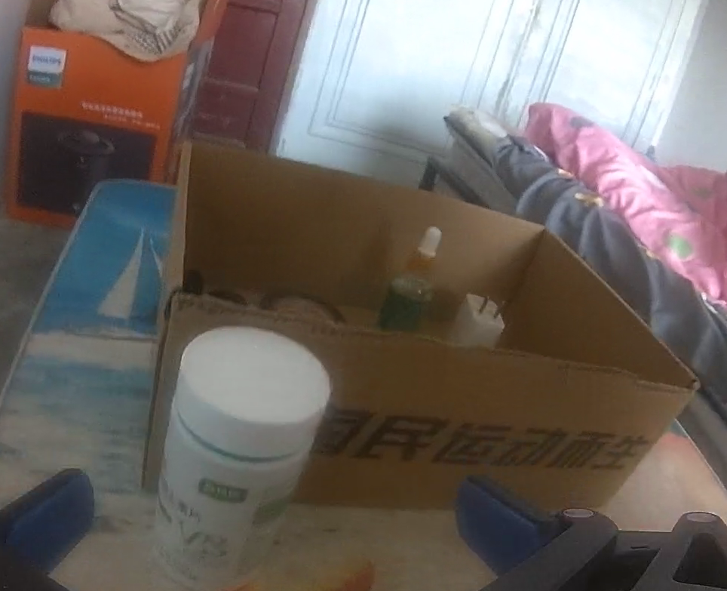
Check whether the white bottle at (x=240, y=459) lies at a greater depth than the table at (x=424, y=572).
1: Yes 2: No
2
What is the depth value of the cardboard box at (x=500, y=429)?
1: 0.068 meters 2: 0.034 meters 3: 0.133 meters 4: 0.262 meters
4
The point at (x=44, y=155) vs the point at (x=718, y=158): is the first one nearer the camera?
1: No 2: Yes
2
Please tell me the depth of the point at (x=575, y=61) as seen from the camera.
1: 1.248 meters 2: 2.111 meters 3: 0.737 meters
2
